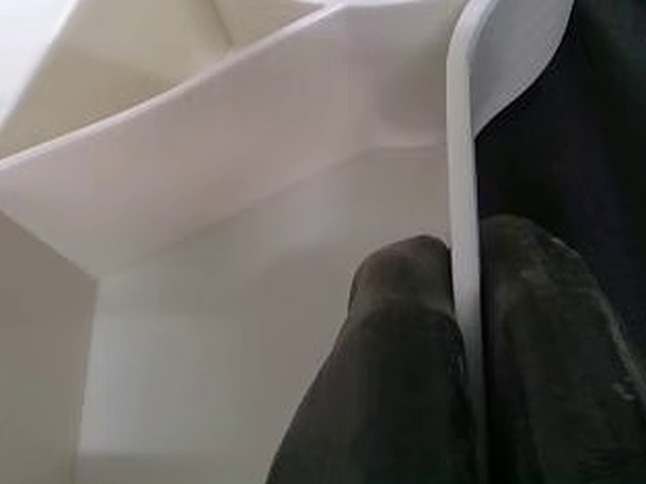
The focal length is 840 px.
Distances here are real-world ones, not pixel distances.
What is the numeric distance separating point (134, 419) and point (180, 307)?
0.020 m

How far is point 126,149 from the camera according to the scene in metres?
0.126

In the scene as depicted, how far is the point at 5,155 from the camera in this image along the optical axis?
0.142 metres

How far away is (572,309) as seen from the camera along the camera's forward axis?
0.224 ft

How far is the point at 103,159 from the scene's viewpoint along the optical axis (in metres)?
0.127

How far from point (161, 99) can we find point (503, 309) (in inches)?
2.58

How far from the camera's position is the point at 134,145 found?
0.126 metres

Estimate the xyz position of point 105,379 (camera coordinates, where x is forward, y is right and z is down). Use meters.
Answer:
(0.152, -0.038, 0.024)

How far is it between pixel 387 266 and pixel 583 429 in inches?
1.05

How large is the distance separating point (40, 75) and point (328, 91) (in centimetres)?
5.4

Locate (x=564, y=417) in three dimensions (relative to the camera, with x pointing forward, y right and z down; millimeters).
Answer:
(61, 18, 13)

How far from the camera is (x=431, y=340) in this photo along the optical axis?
7.0cm

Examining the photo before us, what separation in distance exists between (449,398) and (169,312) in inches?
3.75

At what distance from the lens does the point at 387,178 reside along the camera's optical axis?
0.495 feet

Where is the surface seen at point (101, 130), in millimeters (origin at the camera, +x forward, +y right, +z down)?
(121, -31, -16)

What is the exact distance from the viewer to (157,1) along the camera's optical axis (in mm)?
150

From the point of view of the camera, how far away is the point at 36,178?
0.418 ft
